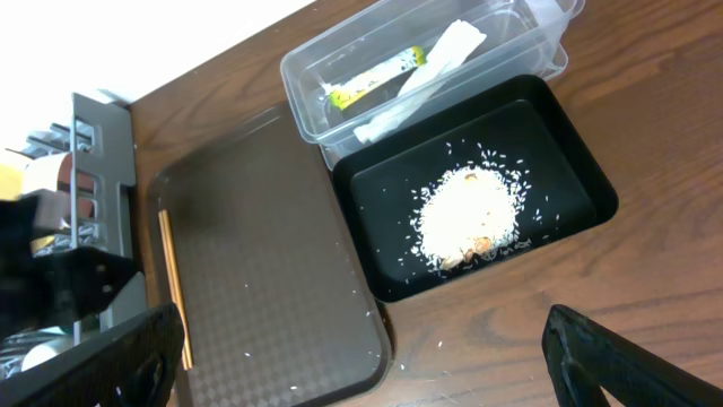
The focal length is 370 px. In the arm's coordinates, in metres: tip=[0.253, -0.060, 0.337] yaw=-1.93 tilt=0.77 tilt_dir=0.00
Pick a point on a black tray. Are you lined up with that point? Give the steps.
Black tray: pixel (511, 119)
Going straight down, the gripper lands at: (458, 316)
Error right in the picture ≈ 0.078 m
Error up in the picture ≈ 0.230 m
Picture right, in the arm's axes = (cos(yaw), sin(yaw)) = (cos(-1.93), sin(-1.93)) = (-0.352, -0.936)
Picture up, in the arm's axes = (-sin(yaw), cos(yaw)) = (0.936, -0.352)
Move = error right * picture right + error up * picture up = 0.078 * (-0.352, -0.936) + 0.230 * (0.936, -0.352) = (0.188, -0.154) m
New position = tip + move = (0.253, -0.060) + (0.188, -0.154) = (0.441, -0.214) m
Length of the move = sqrt(0.188^2 + (-0.154)^2) = 0.243 m
Lined up (within 0.02 m)? 0.243 >= 0.02, so no
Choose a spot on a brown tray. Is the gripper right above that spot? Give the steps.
Brown tray: pixel (289, 346)
Going straight down, the gripper lands at: (458, 316)
Error right in the picture ≈ -0.209 m
Error up in the picture ≈ -0.039 m
Picture right, in the arm's axes = (cos(yaw), sin(yaw)) = (cos(-1.93), sin(-1.93)) = (-0.352, -0.936)
Picture up, in the arm's axes = (-sin(yaw), cos(yaw)) = (0.936, -0.352)
Move = error right * picture right + error up * picture up = -0.209 * (-0.352, -0.936) + (-0.039) * (0.936, -0.352) = (0.037, 0.209) m
New position = tip + move = (0.253, -0.060) + (0.037, 0.209) = (0.290, 0.149) m
Length of the move = sqrt(0.037^2 + 0.209^2) = 0.212 m
Lined up (within 0.02 m)? 0.212 >= 0.02, so no
